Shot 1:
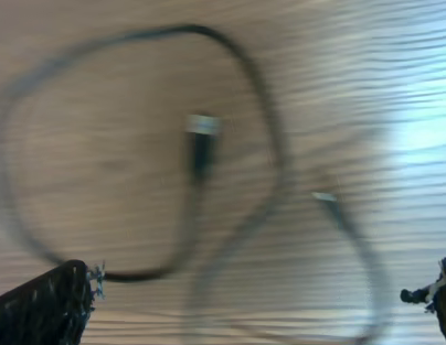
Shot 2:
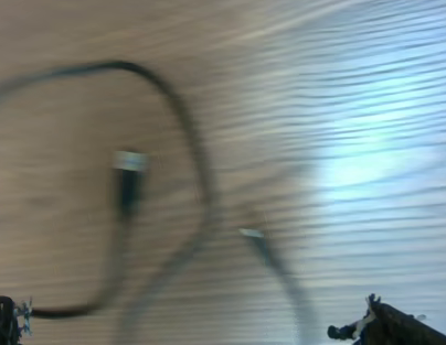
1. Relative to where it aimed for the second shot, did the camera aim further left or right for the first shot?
Left
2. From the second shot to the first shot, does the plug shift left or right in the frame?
Right
